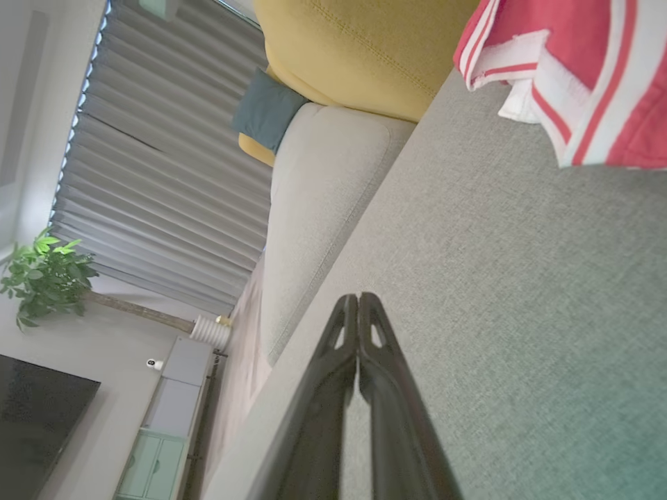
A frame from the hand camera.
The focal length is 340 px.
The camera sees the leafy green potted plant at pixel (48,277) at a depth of 3.15 metres.
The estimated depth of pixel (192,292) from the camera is 4.02 metres.
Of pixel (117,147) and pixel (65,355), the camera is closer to pixel (65,355).
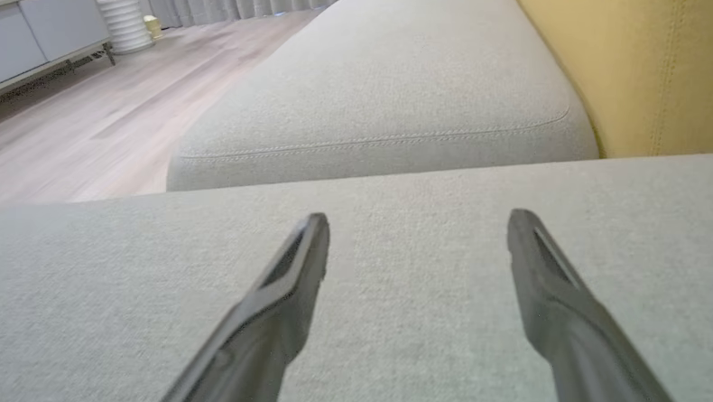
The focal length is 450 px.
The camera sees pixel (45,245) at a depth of 0.38 metres.
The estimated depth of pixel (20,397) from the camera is 0.23 metres.
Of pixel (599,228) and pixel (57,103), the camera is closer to pixel (599,228).
